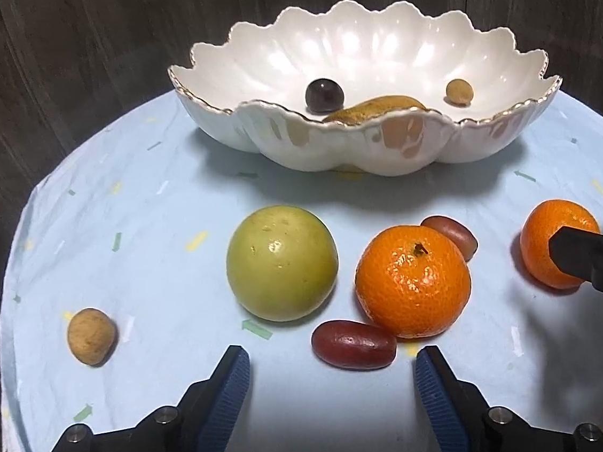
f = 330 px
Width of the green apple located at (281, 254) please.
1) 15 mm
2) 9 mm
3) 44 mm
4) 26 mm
3
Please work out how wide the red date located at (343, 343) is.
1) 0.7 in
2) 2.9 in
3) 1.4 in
1
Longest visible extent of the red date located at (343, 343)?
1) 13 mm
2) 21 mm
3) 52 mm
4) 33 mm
4
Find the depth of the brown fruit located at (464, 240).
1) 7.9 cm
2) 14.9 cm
2
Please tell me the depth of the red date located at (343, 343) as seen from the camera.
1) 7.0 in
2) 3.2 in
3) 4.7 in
3
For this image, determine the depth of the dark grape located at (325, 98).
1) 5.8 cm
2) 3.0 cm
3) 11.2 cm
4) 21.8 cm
4
